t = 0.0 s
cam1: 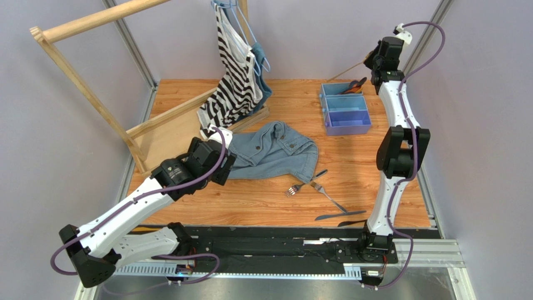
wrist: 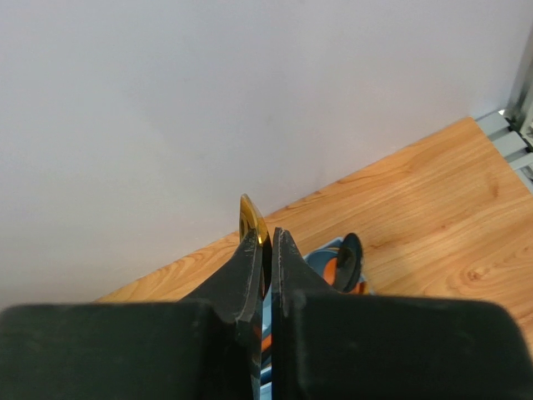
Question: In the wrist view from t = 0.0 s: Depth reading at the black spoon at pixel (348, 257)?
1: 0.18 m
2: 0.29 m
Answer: 2

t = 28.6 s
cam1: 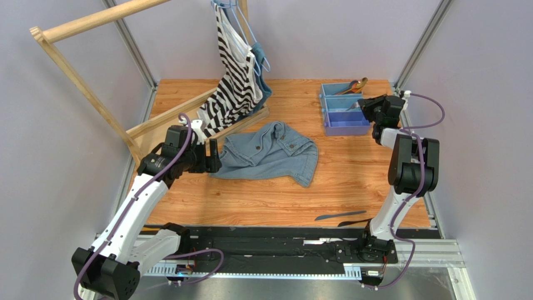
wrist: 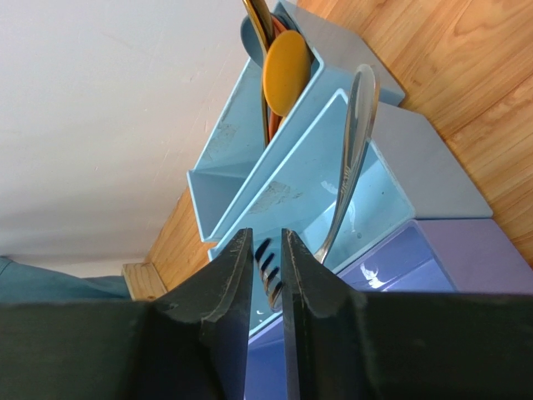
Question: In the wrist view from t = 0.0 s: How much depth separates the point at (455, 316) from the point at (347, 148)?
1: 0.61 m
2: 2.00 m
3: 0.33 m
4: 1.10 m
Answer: 3

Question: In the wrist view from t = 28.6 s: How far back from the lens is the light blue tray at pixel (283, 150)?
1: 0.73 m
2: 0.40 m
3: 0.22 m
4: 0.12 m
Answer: 3

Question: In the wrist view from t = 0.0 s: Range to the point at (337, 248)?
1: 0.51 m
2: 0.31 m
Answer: 2

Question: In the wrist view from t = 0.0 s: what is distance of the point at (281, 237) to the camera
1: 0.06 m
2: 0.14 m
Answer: 2

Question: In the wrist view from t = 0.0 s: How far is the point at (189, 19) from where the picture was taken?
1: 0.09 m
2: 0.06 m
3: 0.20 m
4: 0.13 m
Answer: 3

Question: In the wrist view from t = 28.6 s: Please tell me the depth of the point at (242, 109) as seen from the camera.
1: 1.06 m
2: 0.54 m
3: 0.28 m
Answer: 3

